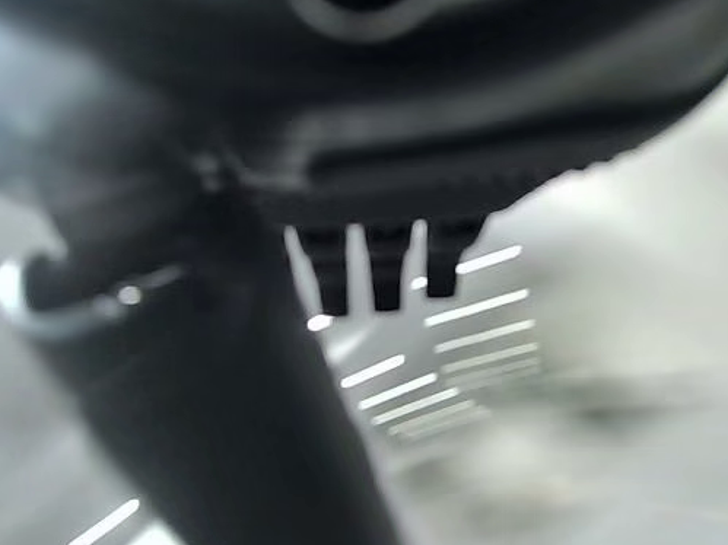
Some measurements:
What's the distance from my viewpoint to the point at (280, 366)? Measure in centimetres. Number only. 7.0
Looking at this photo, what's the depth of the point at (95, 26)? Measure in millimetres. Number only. 51
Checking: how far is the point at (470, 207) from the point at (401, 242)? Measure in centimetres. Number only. 3.3
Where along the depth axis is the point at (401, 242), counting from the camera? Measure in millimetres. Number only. 106
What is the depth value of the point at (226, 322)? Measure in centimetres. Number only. 6.8
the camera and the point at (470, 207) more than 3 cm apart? Yes
